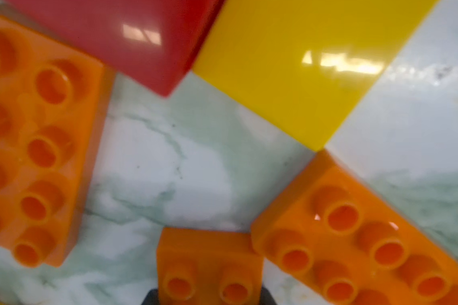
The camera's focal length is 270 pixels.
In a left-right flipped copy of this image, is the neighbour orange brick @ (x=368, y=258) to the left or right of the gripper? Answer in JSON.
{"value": "left"}
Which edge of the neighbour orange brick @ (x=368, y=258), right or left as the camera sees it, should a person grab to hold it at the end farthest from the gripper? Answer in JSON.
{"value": "right"}
